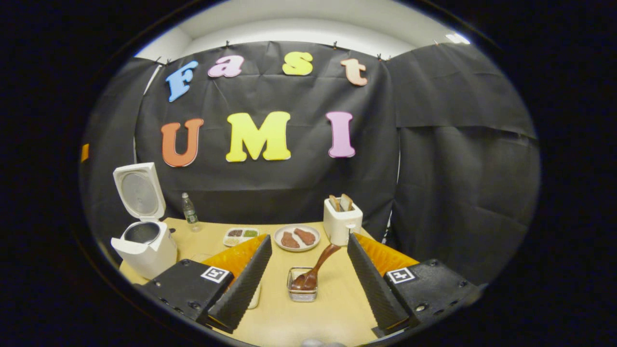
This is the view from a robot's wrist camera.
<question>Which one is closer up, the chopstick holder @ 302,286 or the toaster @ 341,219?</question>
<answer>The chopstick holder</answer>
<question>Give me the depth of the plate @ 297,238.</question>
<answer>Around 612 millimeters</answer>
<question>The wooden spoon @ 315,267 is less than 200 millimeters from camera, true? Write 1 for yes and 0 for no.</question>
<answer>0</answer>
<question>Depth of point 378,160 from the viewer?</question>
<answer>Around 969 millimeters</answer>
<question>Distance of point 319,88 from the lens?</question>
<answer>Around 846 millimeters</answer>
<question>Give me the direct distance from the chopstick holder @ 302,286 to the wooden spoon @ 315,267.</question>
<answer>Around 73 millimeters</answer>
